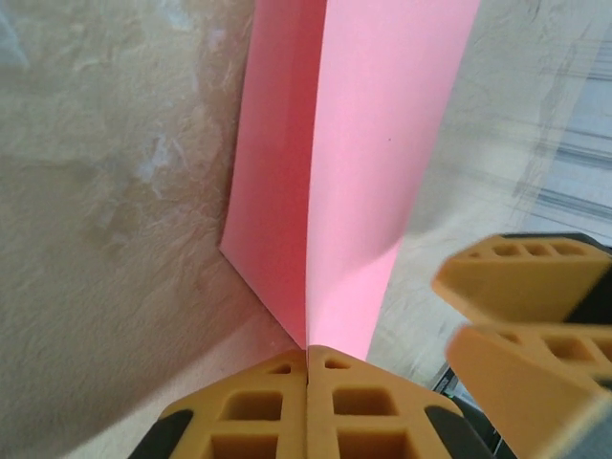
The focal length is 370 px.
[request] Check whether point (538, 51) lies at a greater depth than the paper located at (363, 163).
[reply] yes
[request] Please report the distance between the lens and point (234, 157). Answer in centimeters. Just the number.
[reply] 7.9
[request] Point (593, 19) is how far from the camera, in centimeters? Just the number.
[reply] 35.5
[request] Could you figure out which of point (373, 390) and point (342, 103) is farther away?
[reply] point (342, 103)
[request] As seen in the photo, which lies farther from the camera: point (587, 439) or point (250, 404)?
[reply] point (587, 439)
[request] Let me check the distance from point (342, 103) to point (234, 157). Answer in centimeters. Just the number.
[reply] 3.7
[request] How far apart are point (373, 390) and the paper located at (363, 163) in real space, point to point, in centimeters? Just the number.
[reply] 7.1
